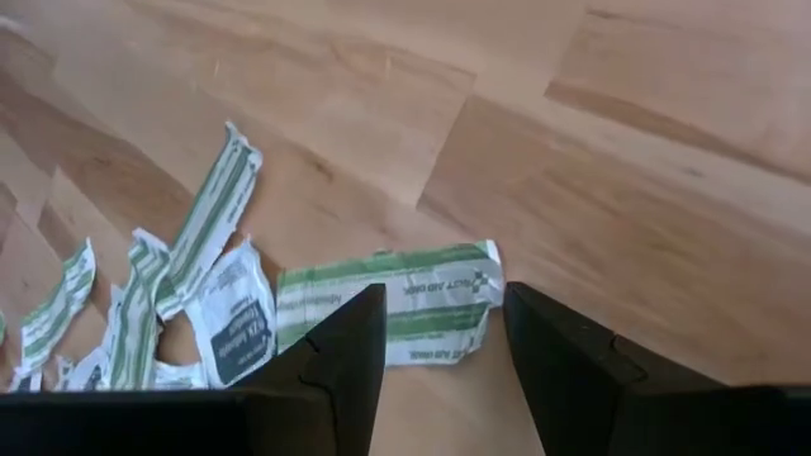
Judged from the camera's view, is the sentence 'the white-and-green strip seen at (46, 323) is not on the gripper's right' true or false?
true

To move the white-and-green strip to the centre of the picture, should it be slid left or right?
right

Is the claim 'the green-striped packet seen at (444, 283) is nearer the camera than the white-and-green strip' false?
no

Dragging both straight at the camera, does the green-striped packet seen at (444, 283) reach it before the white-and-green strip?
yes

